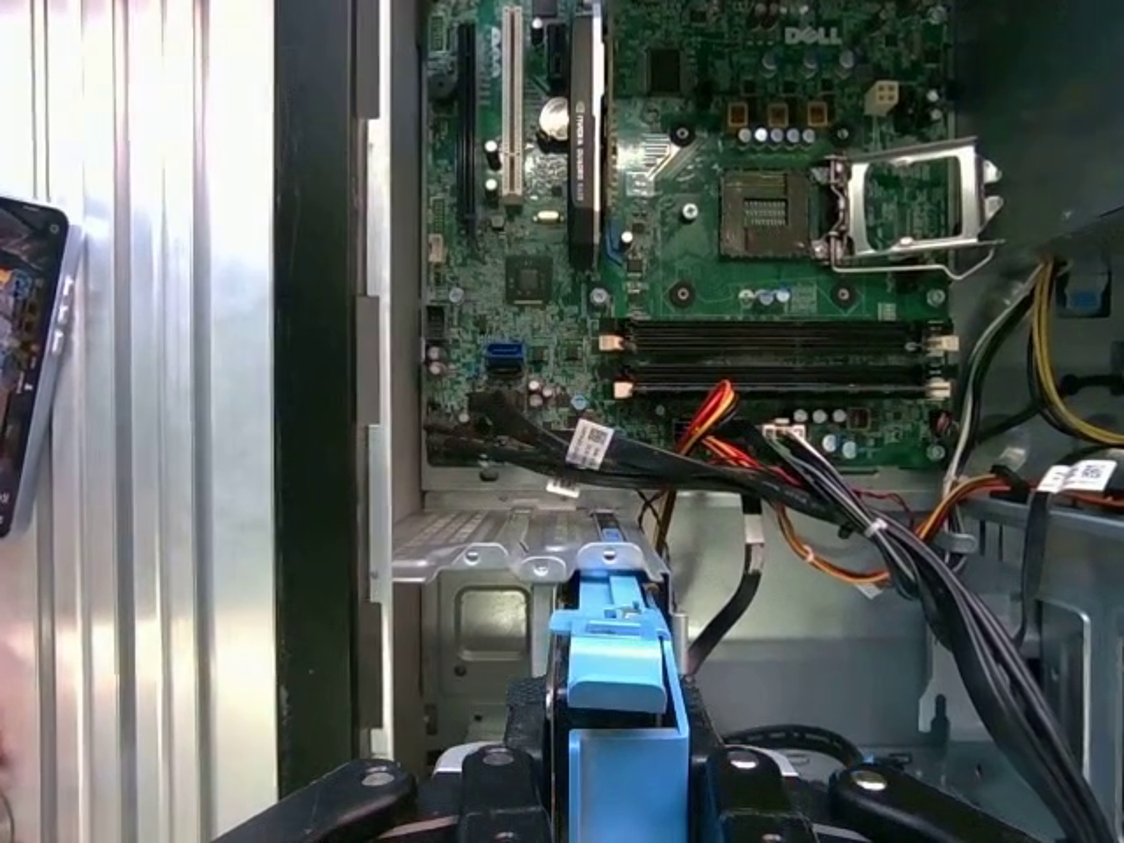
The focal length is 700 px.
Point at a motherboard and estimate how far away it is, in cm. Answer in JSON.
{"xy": [641, 218], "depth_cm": 32.3}
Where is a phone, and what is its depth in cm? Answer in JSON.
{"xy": [41, 241], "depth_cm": 32.8}
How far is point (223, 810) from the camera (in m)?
0.345
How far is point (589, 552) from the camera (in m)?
0.198
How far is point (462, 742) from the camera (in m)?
0.337
